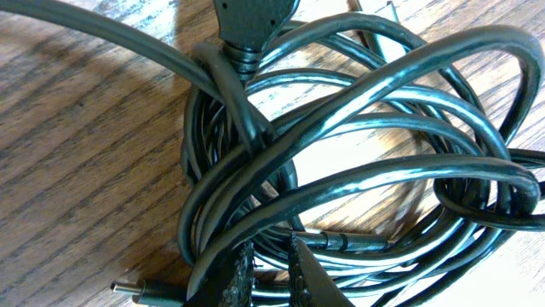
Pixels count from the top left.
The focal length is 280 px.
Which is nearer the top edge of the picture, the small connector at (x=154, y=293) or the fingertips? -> the fingertips
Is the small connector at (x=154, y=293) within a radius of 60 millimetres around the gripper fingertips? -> yes
